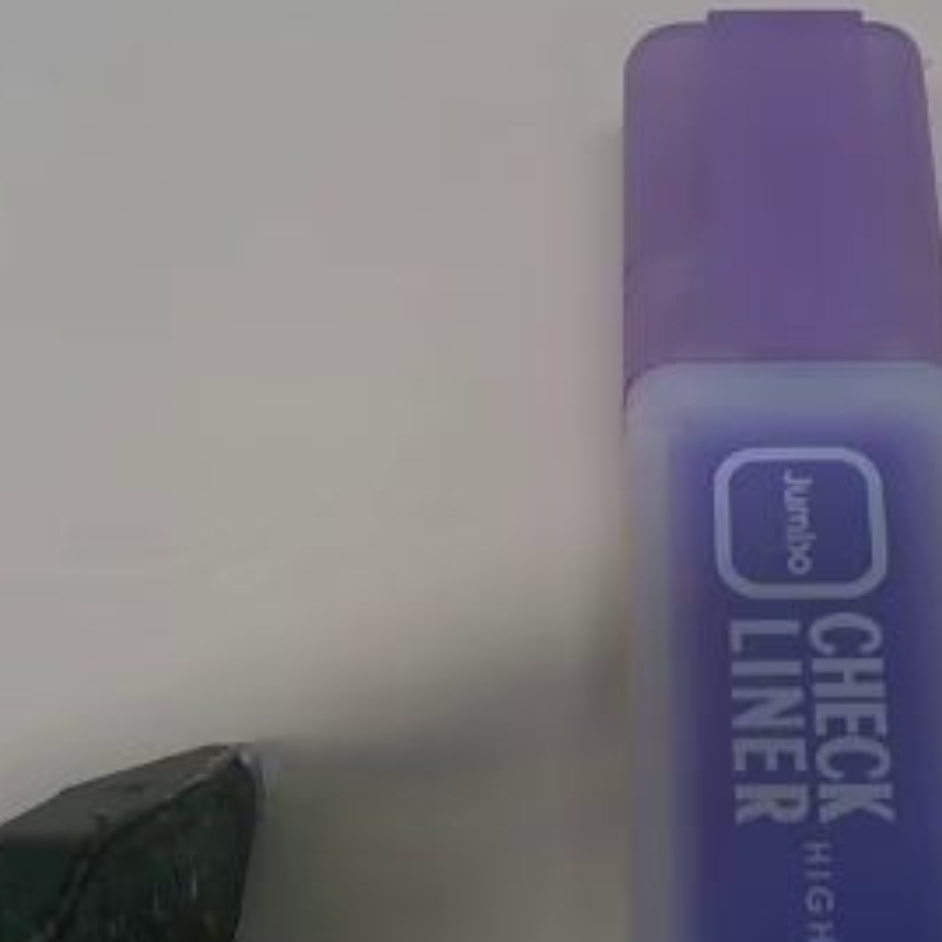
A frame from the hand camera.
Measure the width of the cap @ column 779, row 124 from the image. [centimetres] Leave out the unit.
2.5
